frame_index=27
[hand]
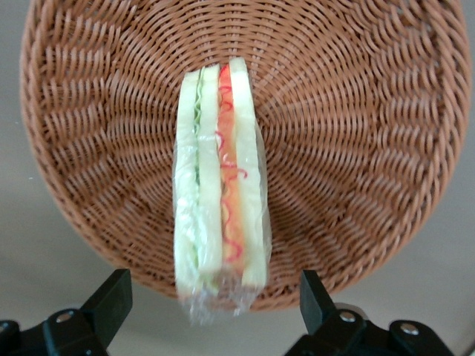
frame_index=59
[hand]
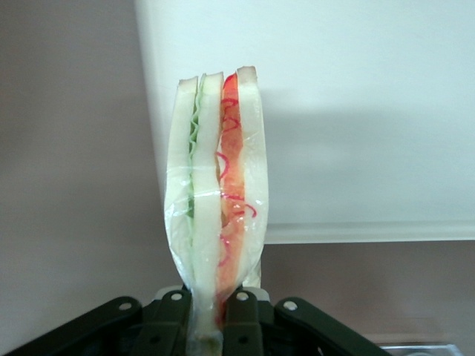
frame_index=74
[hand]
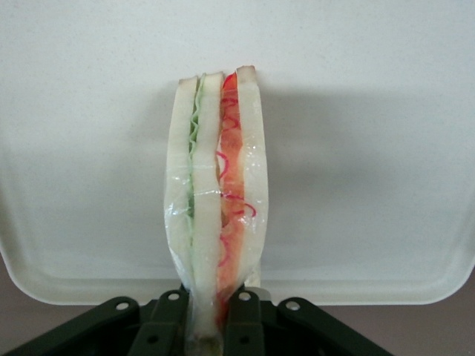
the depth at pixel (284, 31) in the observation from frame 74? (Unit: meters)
The depth is 0.168 m.

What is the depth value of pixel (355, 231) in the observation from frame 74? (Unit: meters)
Estimated at 0.226 m.

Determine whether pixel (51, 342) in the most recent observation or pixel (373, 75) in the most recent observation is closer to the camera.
Pixel (51, 342) in the most recent observation, it seems.

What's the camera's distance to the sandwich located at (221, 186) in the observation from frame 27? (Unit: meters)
Roughly 0.156 m from the viewpoint.

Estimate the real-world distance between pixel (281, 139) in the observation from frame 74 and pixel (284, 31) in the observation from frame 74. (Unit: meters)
approx 0.065 m

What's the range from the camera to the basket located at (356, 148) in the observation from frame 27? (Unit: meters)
Approximately 0.229 m.

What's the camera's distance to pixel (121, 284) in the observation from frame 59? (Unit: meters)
Maybe 0.342 m.

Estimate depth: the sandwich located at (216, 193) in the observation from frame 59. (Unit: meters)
It's about 0.123 m away.

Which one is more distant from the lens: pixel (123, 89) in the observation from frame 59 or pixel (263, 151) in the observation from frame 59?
That's pixel (123, 89) in the observation from frame 59.

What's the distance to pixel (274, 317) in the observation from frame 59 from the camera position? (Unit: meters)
Roughly 0.110 m.

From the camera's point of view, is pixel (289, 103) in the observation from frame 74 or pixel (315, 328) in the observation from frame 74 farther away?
It would be pixel (289, 103) in the observation from frame 74.

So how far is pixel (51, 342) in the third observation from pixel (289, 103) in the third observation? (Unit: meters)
It comes to 0.166 m.

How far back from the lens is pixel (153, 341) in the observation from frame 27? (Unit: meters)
Roughly 0.332 m.

